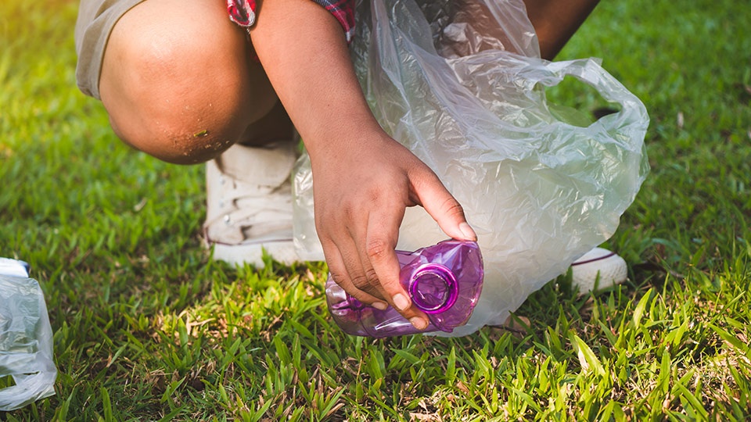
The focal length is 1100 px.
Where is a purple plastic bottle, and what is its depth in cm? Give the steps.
Pixel: (426, 288)
Endpoints: (337, 323), (481, 268)
Size in pixels = √((481 - 337)² + (323 - 268)²) = 154 px
Actual size ≈ 10.8 cm
Depth = focal length · actual size / size in pixels = 1100 · 10.8 / 154 = 77.1 cm
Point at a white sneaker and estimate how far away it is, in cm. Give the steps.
Pixel: (250, 205)
Endpoints: (247, 262), (253, 147)
Size in pixels = √((253 - 247)² + (262 - 147)²) = 115 px
Actual size ≈ 11.6 cm
Depth = focal length · actual size / size in pixels = 1100 · 11.6 / 115 = 111.0 cm
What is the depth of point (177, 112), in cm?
90.2
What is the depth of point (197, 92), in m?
0.889
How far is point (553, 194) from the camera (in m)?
0.860
